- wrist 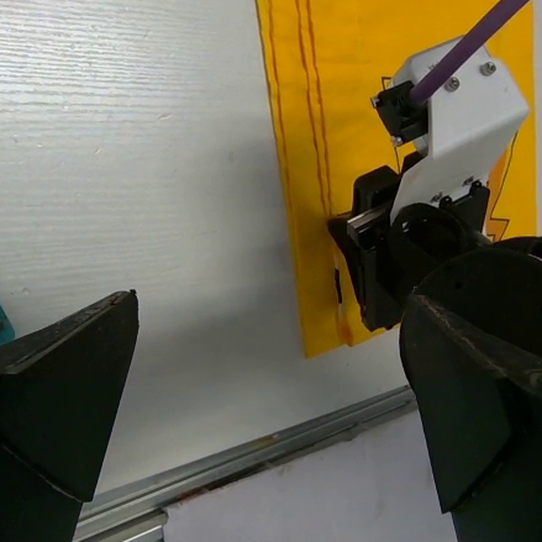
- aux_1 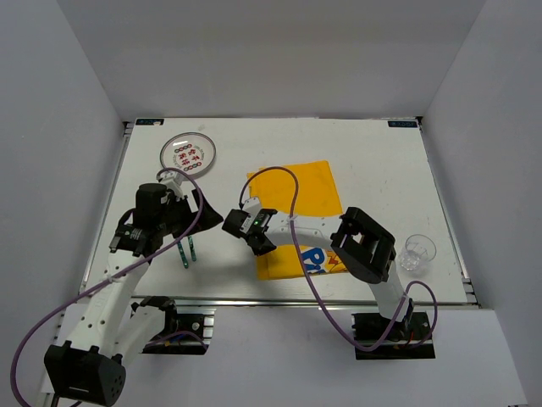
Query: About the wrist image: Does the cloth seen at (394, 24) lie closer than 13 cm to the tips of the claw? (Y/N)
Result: N
